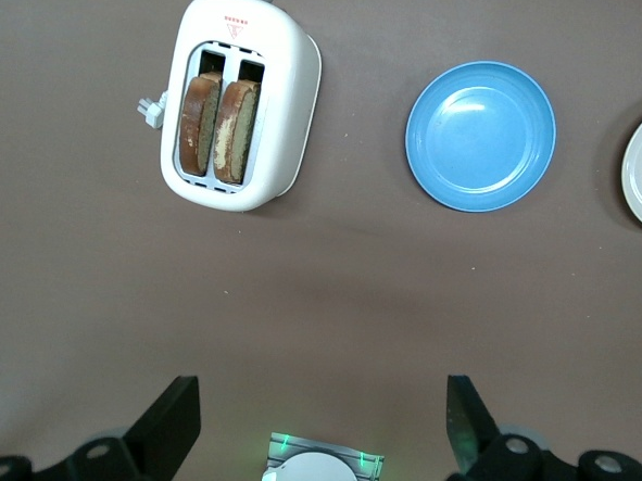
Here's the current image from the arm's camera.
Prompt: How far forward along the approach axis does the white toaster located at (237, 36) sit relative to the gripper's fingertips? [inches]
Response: Estimated 10.9 inches.

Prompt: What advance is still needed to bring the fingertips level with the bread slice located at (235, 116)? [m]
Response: 0.249 metres in the pointing direction.

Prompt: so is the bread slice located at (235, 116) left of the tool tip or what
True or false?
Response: true

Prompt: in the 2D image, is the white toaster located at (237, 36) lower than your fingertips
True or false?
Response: False.

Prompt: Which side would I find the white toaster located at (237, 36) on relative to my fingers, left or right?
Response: It's left for the white toaster located at (237, 36).

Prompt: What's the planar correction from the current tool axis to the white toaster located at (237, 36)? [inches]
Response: Move the gripper 4.1 inches to the left and 9.0 inches up.

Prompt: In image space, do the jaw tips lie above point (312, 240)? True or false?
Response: False.

